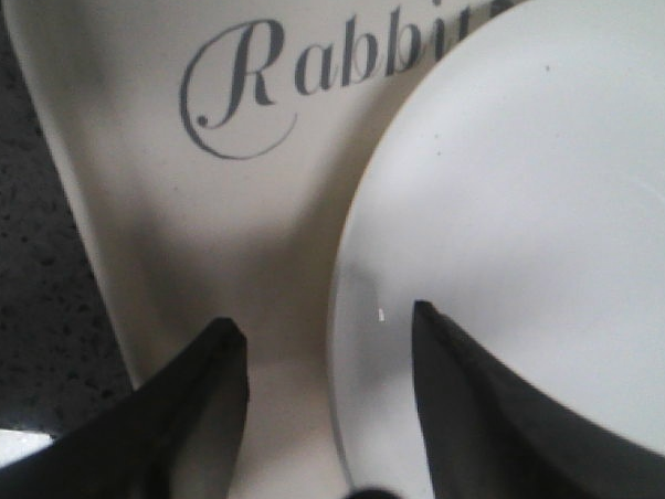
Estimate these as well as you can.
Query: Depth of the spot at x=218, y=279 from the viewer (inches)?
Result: Approx. 5 in.
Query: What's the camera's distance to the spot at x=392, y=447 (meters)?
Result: Approx. 0.15 m.
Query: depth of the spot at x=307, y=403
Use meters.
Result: Approx. 0.14 m.
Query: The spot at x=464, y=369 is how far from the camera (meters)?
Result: Approx. 0.10 m.
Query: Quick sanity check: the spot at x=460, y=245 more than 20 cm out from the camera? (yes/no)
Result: No.
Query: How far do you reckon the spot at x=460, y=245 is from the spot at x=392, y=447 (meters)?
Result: Approx. 0.06 m.
